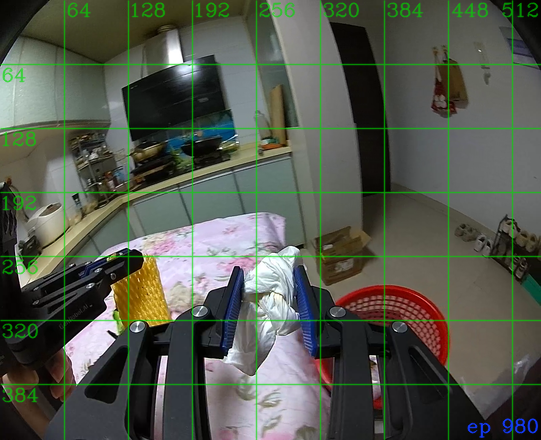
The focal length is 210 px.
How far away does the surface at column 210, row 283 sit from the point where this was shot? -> 375 mm
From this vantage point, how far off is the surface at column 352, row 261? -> 1151 mm
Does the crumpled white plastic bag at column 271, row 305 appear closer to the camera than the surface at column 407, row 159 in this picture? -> yes
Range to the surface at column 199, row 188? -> 1237 mm
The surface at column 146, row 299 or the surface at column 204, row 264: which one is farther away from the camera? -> the surface at column 204, row 264
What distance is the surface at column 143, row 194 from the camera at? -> 1172 mm
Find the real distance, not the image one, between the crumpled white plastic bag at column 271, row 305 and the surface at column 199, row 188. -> 1239 mm
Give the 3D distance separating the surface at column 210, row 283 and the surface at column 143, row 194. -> 1104 mm
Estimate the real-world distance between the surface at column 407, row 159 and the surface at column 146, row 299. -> 2430 mm
